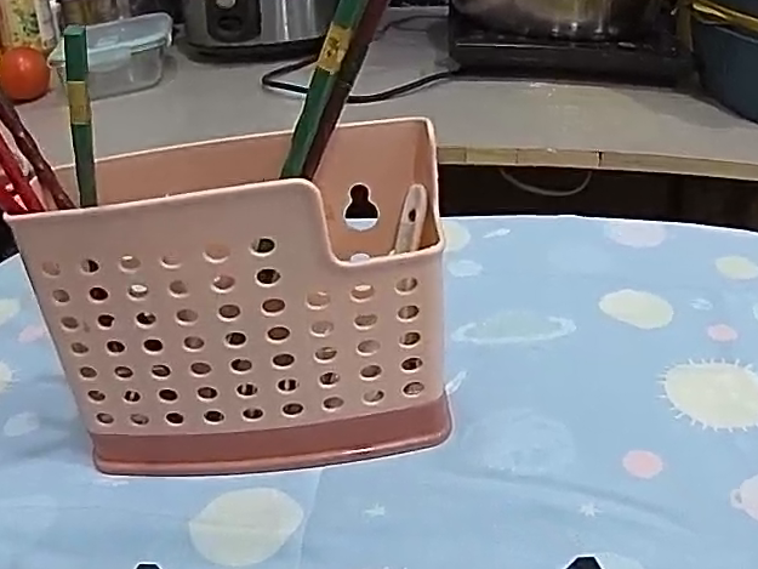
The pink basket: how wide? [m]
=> 0.18 metres
